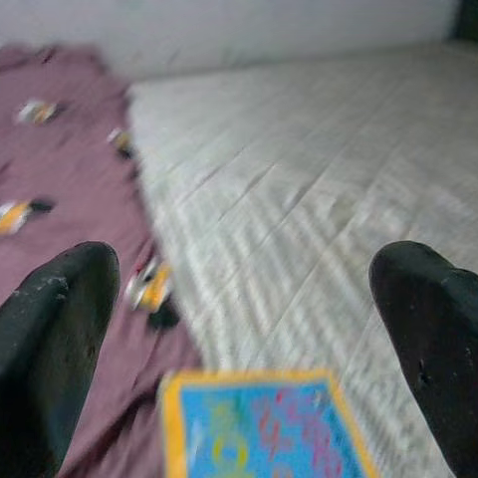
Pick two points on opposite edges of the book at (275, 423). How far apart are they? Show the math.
Actual size ≈ 18.3 cm
Opposite edges: (163, 423), (356, 423)
Size in pixels = 356 - 163 = 193 px
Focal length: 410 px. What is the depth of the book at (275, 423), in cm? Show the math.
Distance = focal length · actual size / size in pixels = 410 · 18.3 / 193 = 38.9 cm
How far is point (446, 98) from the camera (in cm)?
103.3
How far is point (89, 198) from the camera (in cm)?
70.0
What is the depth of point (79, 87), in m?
1.079
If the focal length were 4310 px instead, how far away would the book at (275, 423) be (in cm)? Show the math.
Distance = focal length · actual size / size in pixels = 4310 · 18.3 / 193 = 408.7 cm
